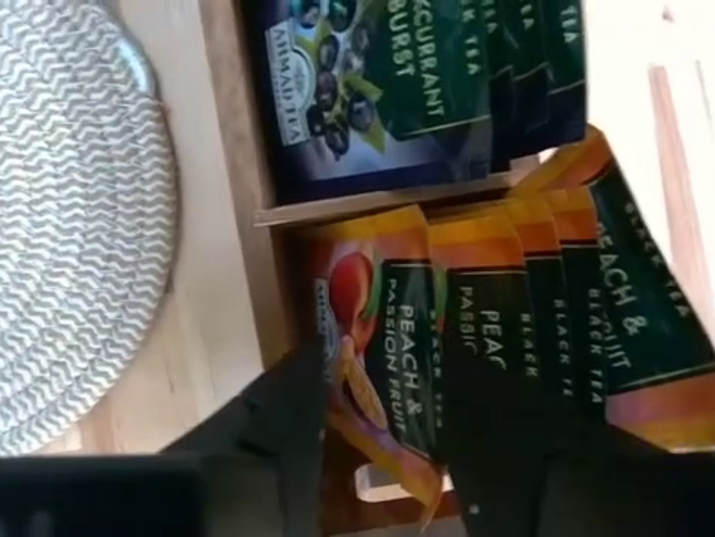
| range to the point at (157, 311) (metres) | 0.17 |
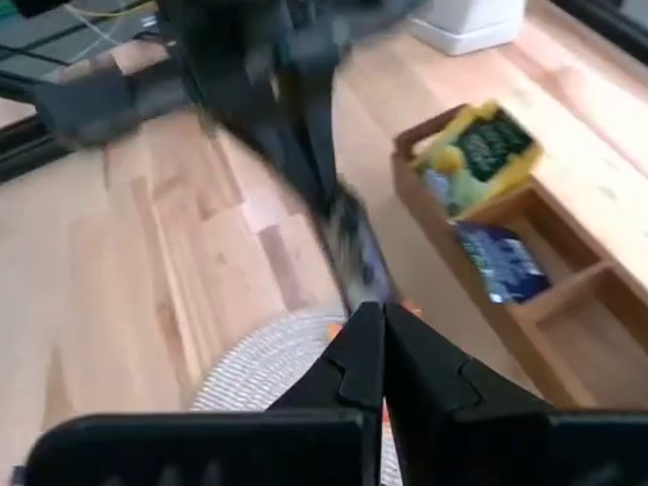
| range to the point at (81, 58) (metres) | 0.62 |
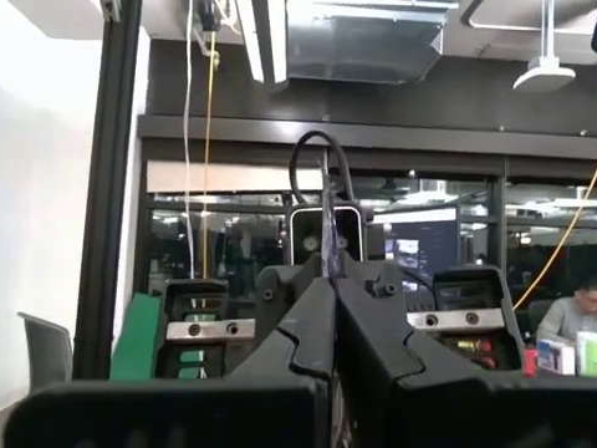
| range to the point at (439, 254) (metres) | 1.29 |
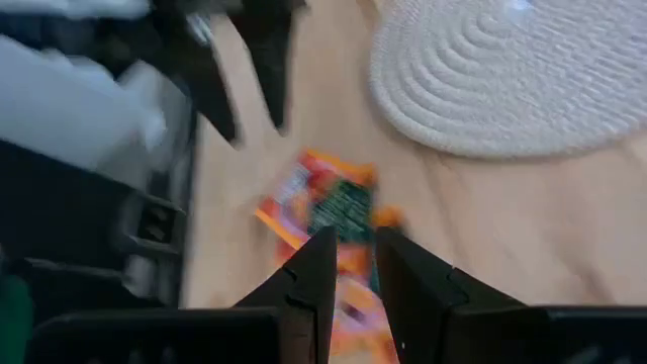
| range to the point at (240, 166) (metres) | 0.30 |
